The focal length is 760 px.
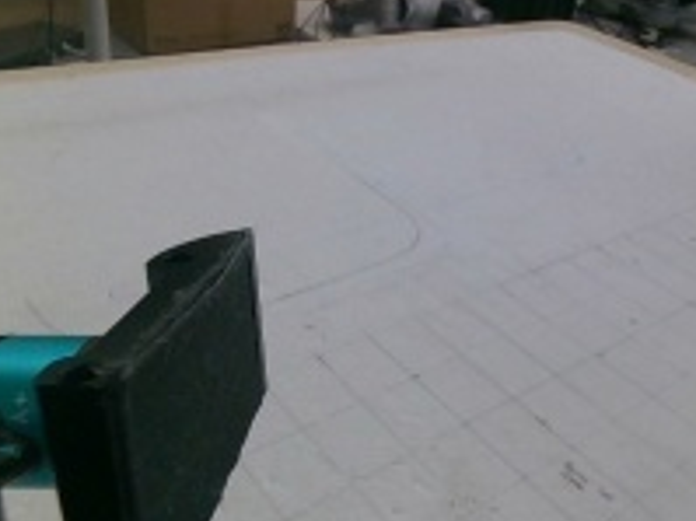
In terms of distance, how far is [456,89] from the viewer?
0.47 m

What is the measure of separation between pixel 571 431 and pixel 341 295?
0.09 metres

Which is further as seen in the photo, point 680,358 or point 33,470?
point 680,358

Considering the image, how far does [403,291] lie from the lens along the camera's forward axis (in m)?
0.27

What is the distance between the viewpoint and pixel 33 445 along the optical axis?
0.08m

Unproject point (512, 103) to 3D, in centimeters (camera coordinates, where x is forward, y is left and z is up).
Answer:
(45.2, -10.1, 9.6)

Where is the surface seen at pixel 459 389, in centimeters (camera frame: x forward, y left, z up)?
(23.0, -3.5, -3.9)

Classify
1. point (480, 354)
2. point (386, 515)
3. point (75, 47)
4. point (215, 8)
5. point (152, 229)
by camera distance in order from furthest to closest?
point (215, 8)
point (75, 47)
point (152, 229)
point (480, 354)
point (386, 515)

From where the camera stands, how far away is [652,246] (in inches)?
12.41

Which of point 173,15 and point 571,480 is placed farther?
point 173,15

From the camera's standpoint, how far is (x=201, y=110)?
0.40 m

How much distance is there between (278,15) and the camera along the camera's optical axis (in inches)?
101.88

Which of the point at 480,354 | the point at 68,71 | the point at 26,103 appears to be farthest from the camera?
the point at 68,71

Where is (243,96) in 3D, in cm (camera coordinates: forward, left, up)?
(42.2, 5.5, 8.9)

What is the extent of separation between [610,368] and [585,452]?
0.139 feet

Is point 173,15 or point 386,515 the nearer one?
point 386,515

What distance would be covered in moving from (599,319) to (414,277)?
0.07 m

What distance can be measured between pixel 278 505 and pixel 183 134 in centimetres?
22.7

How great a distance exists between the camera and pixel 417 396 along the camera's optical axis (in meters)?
0.23

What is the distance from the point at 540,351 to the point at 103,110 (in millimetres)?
253

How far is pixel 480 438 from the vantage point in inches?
8.38

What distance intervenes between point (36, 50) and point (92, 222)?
217.2cm

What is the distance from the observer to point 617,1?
327.5cm
